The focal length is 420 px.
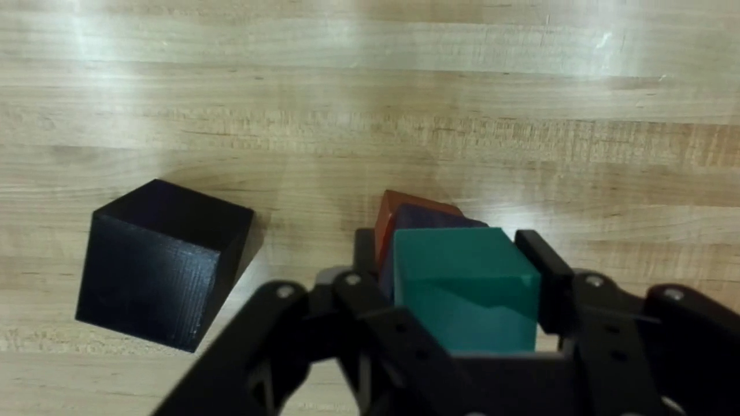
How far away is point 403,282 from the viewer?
0.147 m

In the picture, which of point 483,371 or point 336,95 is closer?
point 483,371

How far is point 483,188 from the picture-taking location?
276 millimetres

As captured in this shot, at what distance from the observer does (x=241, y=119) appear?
0.867 ft

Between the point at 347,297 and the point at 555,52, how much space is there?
213 millimetres

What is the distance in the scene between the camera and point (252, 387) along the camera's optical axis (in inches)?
3.34

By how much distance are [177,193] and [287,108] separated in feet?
0.284

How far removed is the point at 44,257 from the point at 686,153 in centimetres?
43.2

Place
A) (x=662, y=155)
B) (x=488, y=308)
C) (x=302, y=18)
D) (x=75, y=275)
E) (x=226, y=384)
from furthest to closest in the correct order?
(x=75, y=275) → (x=662, y=155) → (x=302, y=18) → (x=488, y=308) → (x=226, y=384)

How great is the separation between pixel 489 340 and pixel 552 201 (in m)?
0.164

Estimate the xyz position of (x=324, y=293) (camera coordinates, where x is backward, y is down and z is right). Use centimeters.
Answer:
(-12.2, 2.5, -1.3)

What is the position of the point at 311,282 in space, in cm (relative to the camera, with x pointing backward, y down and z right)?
(-29.7, 5.2, -4.1)

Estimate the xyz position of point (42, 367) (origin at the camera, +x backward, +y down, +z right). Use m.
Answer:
(-0.323, 0.122, -0.250)

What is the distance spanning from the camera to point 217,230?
0.780 feet

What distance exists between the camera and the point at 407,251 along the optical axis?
0.530ft

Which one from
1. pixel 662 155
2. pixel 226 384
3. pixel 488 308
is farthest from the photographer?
pixel 662 155

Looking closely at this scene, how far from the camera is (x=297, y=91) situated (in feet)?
0.849

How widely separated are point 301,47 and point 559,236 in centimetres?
20.6

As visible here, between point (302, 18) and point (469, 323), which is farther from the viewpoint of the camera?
point (302, 18)

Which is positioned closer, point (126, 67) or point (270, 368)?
point (270, 368)

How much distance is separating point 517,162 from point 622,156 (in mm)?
66

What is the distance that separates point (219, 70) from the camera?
25.6 centimetres

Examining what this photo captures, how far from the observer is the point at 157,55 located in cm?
25.3
